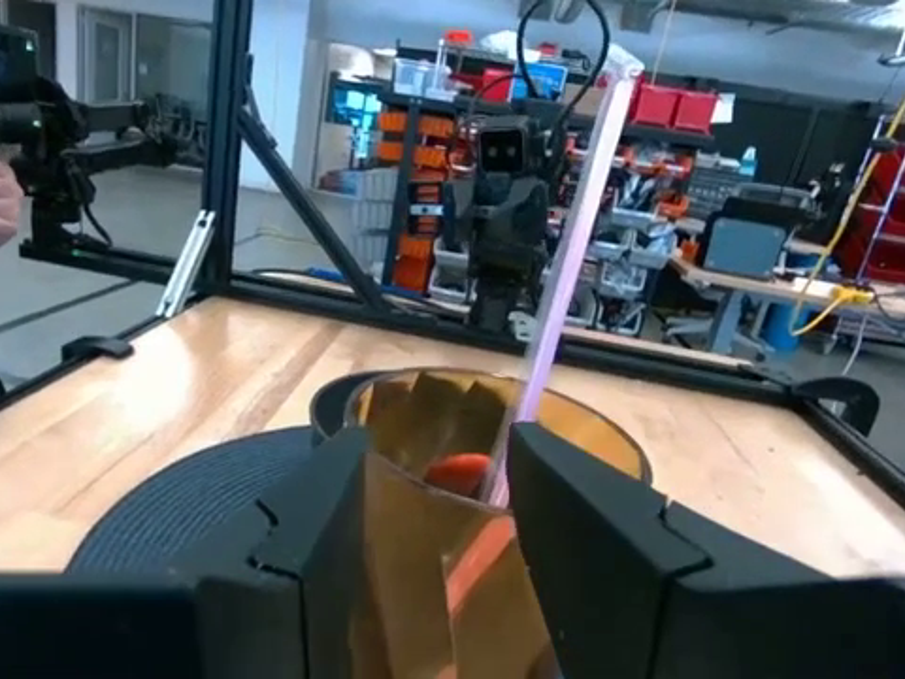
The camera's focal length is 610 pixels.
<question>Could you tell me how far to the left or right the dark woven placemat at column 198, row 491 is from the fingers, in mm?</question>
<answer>Left: 125 mm.</answer>
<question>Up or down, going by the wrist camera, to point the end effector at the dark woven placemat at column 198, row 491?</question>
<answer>Down.</answer>
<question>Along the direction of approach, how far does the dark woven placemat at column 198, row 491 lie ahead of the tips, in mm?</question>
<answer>236 mm.</answer>
